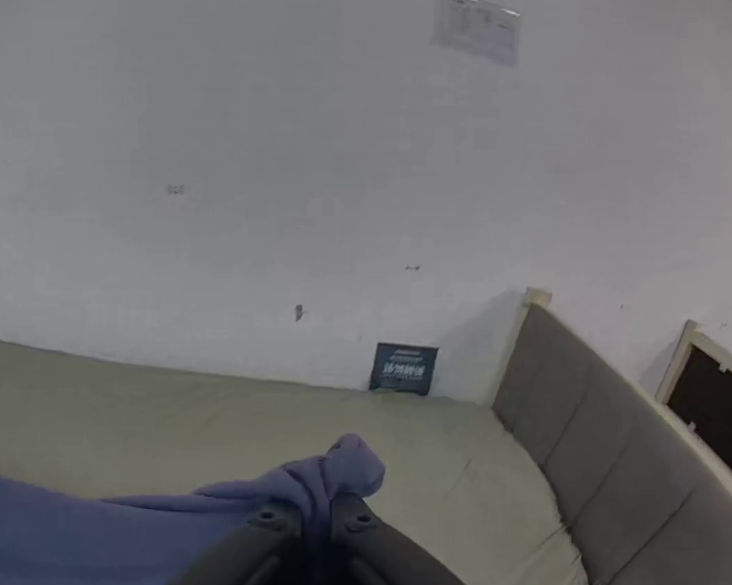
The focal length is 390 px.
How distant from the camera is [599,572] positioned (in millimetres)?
485

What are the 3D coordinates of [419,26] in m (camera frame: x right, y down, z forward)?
(0.143, -0.638, 0.811)

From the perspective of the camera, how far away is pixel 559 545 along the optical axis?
1.847 ft

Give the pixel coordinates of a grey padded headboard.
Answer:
(665, 541)

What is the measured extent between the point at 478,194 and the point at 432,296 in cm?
29.1

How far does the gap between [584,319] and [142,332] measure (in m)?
1.32

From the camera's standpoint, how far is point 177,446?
0.69 m

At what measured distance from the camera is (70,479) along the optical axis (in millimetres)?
521

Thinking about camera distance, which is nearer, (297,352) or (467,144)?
(467,144)

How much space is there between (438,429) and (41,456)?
2.921 ft

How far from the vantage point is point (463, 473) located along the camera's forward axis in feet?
2.51

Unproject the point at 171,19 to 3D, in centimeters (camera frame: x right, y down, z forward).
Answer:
(-43.9, -67.2, 72.1)

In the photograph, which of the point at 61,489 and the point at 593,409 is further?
the point at 593,409

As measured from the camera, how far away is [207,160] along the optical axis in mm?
852

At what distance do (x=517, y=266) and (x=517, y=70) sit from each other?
0.52 meters

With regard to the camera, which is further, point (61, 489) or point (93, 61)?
point (93, 61)

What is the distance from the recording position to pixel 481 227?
1.00 m

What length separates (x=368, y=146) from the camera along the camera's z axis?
89.6 cm
